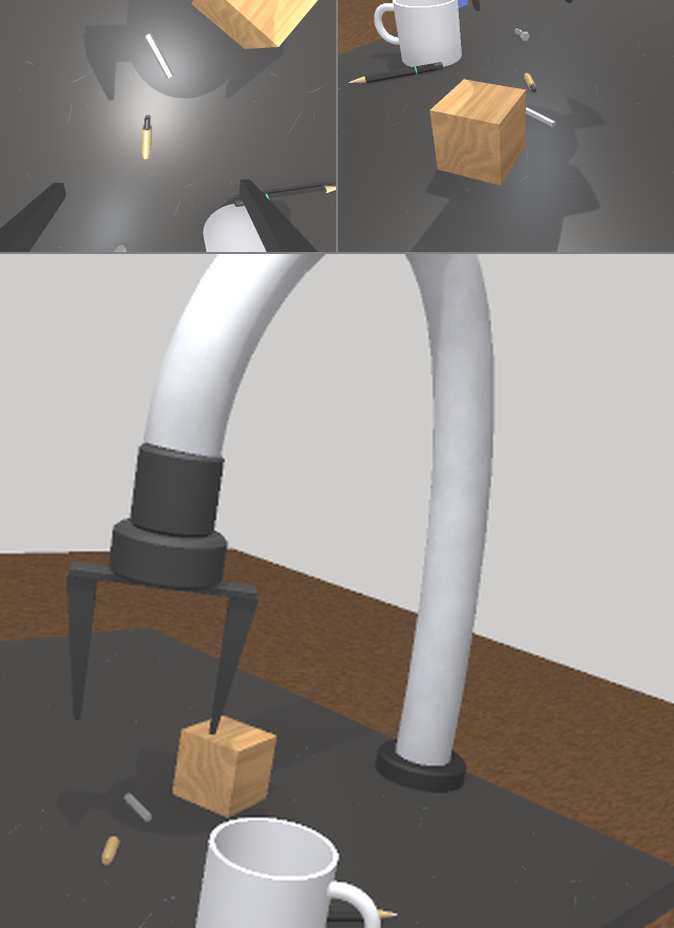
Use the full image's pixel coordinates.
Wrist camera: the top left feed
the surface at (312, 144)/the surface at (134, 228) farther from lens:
The surface at (134, 228).
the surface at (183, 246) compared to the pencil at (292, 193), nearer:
The pencil at (292, 193).
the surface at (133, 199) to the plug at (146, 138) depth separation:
3.4 cm.
